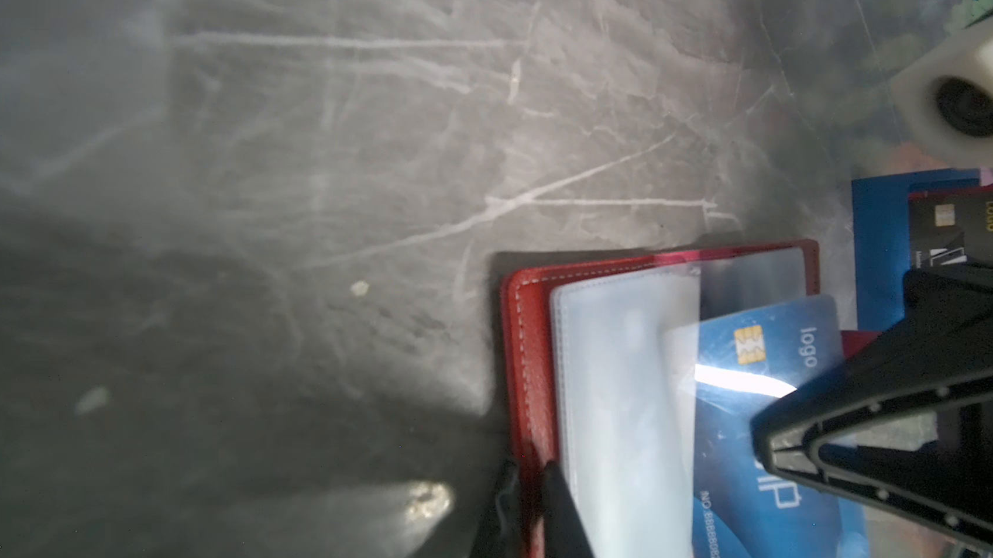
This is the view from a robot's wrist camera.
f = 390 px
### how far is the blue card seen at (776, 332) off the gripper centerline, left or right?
right 7.2cm

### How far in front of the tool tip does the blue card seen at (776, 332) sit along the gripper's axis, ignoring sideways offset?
around 3.5cm

